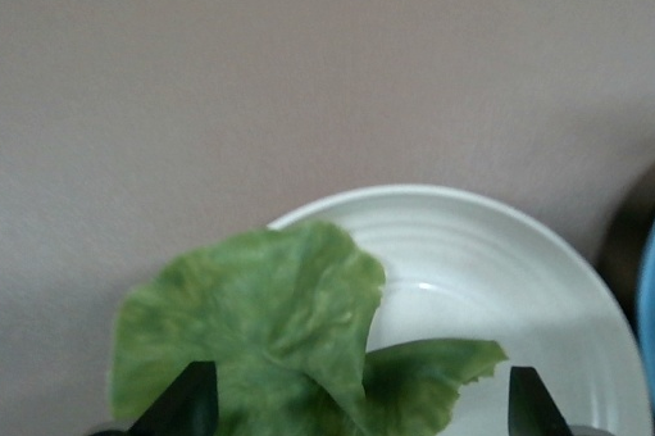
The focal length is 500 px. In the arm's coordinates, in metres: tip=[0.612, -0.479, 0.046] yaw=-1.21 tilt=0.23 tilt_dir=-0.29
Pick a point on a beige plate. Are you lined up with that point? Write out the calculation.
Beige plate: pixel (495, 275)
Where the gripper would land: (359, 371)
Gap right in the picture ≈ 0.060 m
Gap up in the picture ≈ 0.034 m
Picture right, in the arm's axes = (cos(yaw), sin(yaw)) = (cos(-1.21), sin(-1.21)) = (0.353, -0.936)
Picture up, in the arm's axes = (-sin(yaw), cos(yaw)) = (0.936, 0.353)
Move = gap right × picture right + gap up × picture up = 0.060 × (0.353, -0.936) + 0.034 × (0.936, 0.353) = (0.053, -0.044) m
Goal = tip + move = (0.612, -0.479) + (0.053, -0.044) = (0.665, -0.523) m
Length of the move = √(0.053² + (-0.044)²) = 0.069 m
Lined up (within 0.02 m)? 0.069 ≥ 0.02, so no
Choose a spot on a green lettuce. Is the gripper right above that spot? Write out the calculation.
Green lettuce: pixel (276, 352)
Where the gripper would land: (359, 371)
Gap right in the picture ≈ -0.031 m
Gap up in the picture ≈ 0.008 m
Picture right, in the arm's axes = (cos(yaw), sin(yaw)) = (cos(-1.21), sin(-1.21)) = (0.353, -0.936)
Picture up, in the arm's axes = (-sin(yaw), cos(yaw)) = (0.936, 0.353)
Move = gap right × picture right + gap up × picture up = -0.031 × (0.353, -0.936) + 0.008 × (0.936, 0.353) = (-0.003, 0.032) m
Goal = tip + move = (0.612, -0.479) + (-0.003, 0.032) = (0.609, -0.447) m
Length of the move = √((-0.003)² + 0.032²) = 0.032 m
Lined up (within 0.02 m)? 0.032 ≥ 0.02, so no
